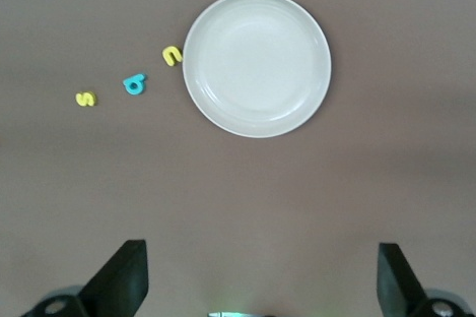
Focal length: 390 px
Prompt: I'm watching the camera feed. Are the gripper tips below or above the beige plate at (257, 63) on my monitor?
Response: Below.

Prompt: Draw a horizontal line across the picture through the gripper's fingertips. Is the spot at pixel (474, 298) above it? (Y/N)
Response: N.

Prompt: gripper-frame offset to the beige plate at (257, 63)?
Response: Left: 3.4 cm / up: 7.7 cm / forward: 39.5 cm.

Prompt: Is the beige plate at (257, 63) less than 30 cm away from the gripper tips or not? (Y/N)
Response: N.

